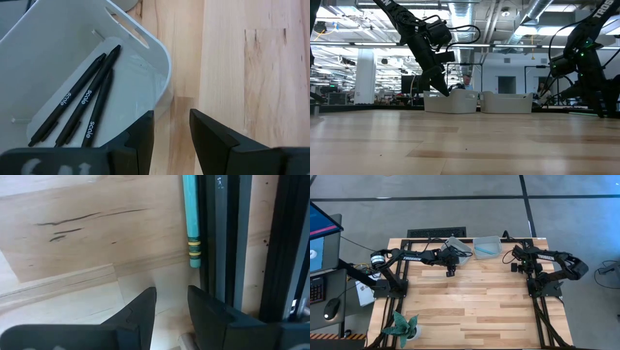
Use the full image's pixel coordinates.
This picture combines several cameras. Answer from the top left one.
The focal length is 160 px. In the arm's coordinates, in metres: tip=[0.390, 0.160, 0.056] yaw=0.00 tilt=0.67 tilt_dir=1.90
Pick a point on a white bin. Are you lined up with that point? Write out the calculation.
White bin: at (57, 58)
Spot straight below the gripper: (180, 122)
Gap right in the picture ~ -0.124 m
Gap up in the picture ~ 0.067 m
Picture right, in the arm's axes = (cos(yaw), sin(yaw)) = (cos(0.00), sin(0.00)) = (1.000, 0.000)
Picture up, in the arm's axes = (-sin(yaw), cos(yaw)) = (0.000, 1.000)
Move = gap right * picture right + gap up * picture up = -0.124 * (1.000, 0.000) + 0.067 * (0.000, 1.000) = (-0.124, 0.067) m
New position = tip + move = (0.390, 0.160) + (-0.124, 0.067) = (0.266, 0.227) m
Length of the move = sqrt((-0.124)**2 + 0.067**2) = 0.141 m
Lined up (within 0.02 m)? 0.141 >= 0.02, so no
